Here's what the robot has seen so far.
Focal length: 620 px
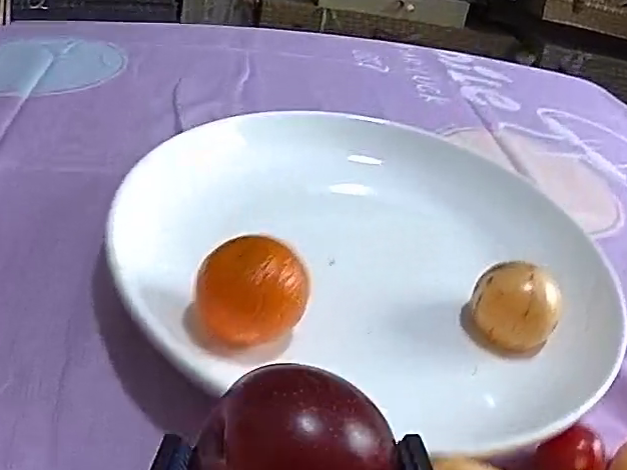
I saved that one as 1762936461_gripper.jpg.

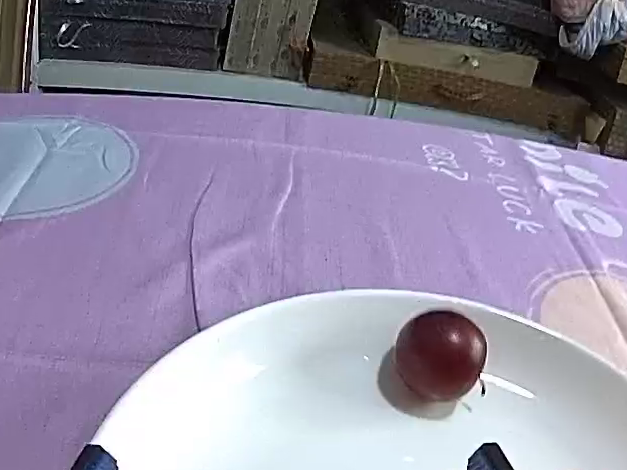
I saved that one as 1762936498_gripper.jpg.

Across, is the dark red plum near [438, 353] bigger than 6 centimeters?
No
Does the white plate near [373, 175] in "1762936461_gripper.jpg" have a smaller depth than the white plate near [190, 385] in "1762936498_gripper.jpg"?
No
